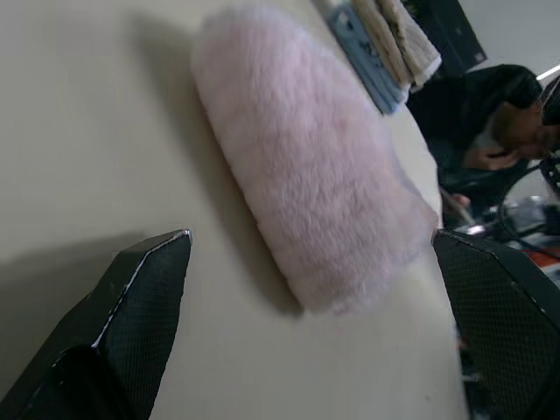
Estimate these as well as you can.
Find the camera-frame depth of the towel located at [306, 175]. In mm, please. Approximately 121 millimetres
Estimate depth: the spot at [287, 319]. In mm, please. Approximately 124 millimetres
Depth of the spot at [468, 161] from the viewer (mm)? Approximately 1025 millimetres
